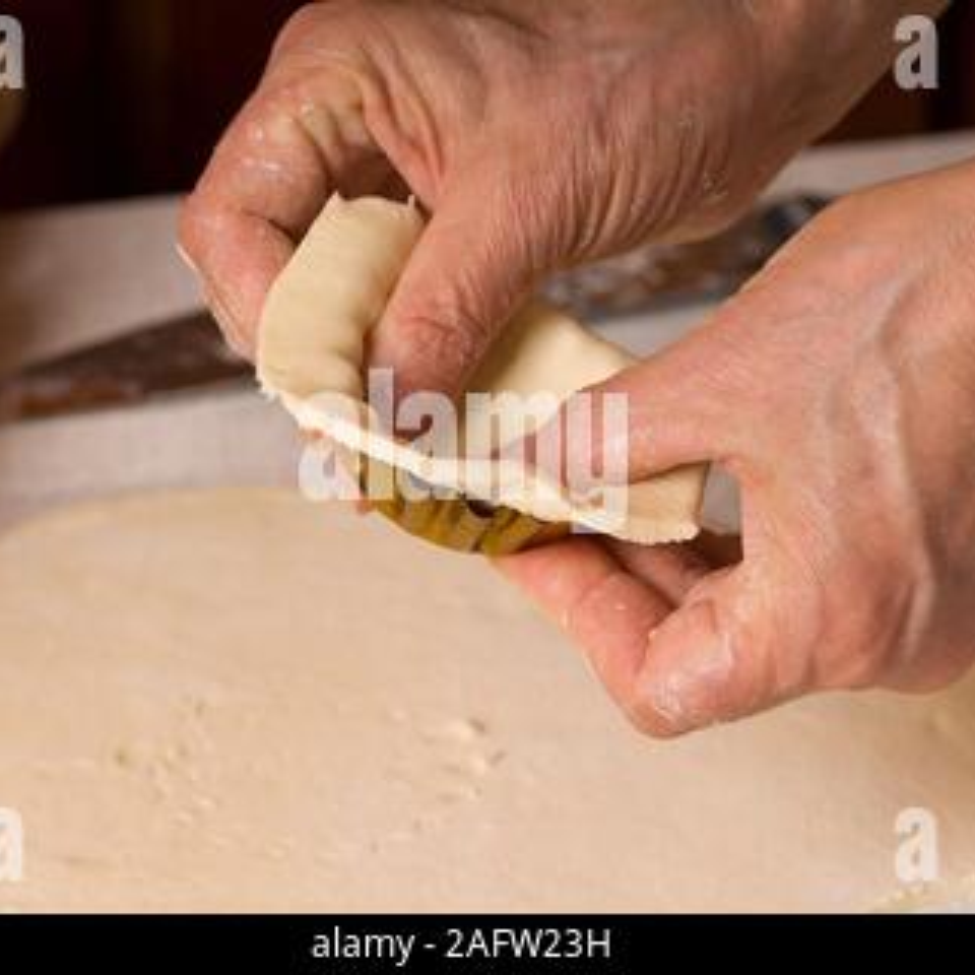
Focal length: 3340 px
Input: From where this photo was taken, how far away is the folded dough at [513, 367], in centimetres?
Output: 72.2 cm
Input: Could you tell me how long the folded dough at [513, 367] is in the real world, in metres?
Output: 0.100 m
